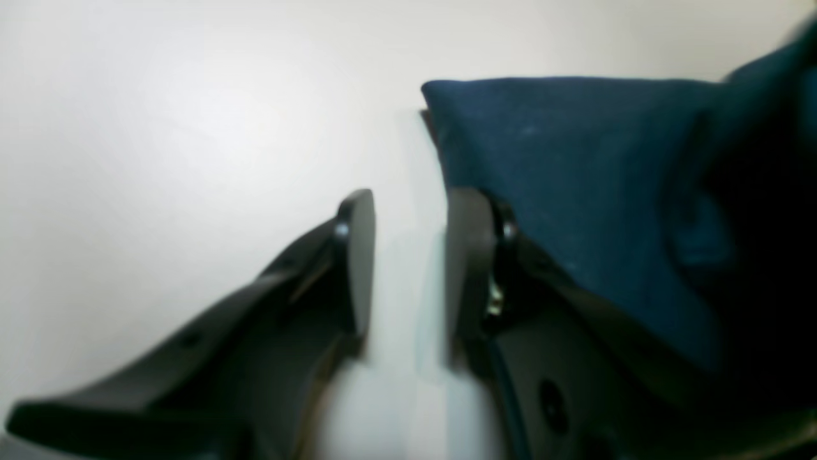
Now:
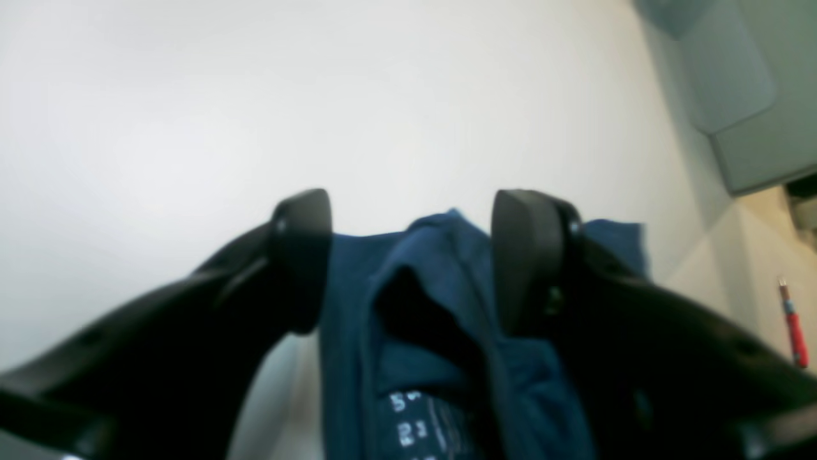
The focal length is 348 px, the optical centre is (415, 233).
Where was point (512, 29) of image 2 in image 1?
out of view
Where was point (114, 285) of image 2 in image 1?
[193, 157]
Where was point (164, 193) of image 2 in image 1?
[233, 47]
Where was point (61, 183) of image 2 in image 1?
[115, 39]
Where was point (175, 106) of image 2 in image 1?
out of view
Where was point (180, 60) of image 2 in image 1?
out of view
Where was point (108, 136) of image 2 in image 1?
out of view
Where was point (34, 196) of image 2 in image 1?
[88, 55]
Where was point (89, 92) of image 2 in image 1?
out of view
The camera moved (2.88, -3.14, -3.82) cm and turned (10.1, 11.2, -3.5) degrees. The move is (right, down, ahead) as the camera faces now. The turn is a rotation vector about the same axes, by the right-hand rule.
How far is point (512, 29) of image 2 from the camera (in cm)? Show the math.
Match in image 1: out of view, so can't triangulate
Estimated depth ~ 34.7 cm
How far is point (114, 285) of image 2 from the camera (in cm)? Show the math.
Match in image 1: (193, 157)
Lens distortion: small
Without the rotation = (193, 157) rotated by (-10.1, -11.2, 3.5) degrees = (95, 195)
Disparity in y = 195 - 285 = -90 px
Pixels from centre = 195 - 233 = -38 px
Depth = (focal length * move down - pixels from centre * move ahead) / disparity = (348 * (-3.14) - (-38) * (-3.82)) / (-90) = (-1092.72 - 145.16) / (-90) = -1237.88 / (-90) = 13.8 cm
